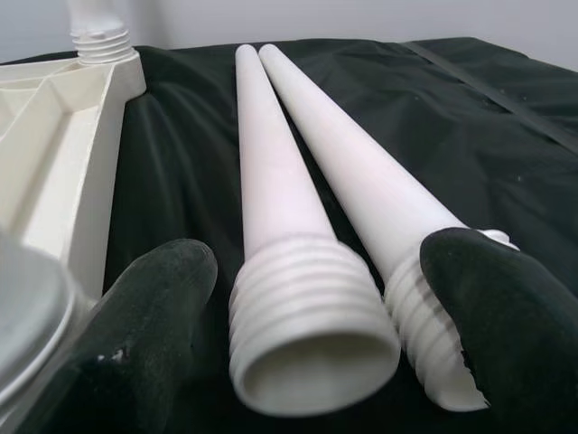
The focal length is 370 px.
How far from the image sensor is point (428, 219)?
0.122 m

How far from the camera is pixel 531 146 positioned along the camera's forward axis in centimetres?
22.9

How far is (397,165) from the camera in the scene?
17.1 centimetres

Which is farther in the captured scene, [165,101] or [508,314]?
[165,101]

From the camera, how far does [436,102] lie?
0.292 m

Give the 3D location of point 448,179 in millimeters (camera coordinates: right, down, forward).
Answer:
(88, -18, 205)

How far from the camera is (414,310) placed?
100 mm

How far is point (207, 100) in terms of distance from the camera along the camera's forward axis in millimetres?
310

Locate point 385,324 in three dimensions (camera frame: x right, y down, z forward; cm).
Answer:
(2.6, 3.0, 9.9)

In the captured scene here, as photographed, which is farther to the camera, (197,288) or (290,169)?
(290,169)

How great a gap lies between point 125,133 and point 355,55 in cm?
26.4

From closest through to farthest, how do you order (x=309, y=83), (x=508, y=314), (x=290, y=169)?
(x=508, y=314)
(x=290, y=169)
(x=309, y=83)

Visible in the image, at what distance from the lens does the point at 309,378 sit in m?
0.096

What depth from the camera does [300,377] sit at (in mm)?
95

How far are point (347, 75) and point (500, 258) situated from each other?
1.067ft

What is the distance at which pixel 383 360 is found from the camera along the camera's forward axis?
9.8cm

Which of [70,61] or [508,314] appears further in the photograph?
[70,61]

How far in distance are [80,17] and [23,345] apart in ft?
1.092

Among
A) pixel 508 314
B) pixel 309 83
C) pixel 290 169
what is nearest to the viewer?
pixel 508 314

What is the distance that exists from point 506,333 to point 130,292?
2.62 inches

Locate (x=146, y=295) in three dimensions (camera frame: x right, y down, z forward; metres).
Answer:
(-0.025, 0.015, 0.066)

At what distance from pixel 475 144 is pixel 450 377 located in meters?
0.182

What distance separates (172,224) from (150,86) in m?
0.218
